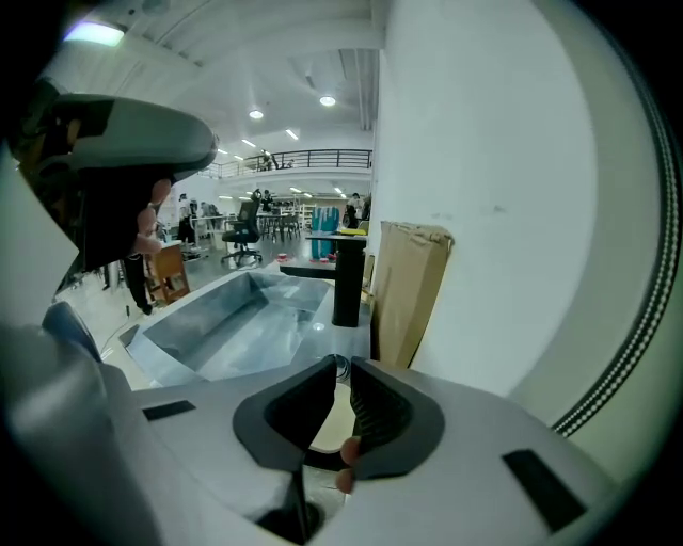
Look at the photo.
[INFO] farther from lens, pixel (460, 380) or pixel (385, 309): pixel (385, 309)
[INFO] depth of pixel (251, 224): 231.0 cm
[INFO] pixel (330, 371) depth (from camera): 9.0 cm
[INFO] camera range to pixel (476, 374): 6.3 cm
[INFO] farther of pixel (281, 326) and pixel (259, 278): pixel (259, 278)
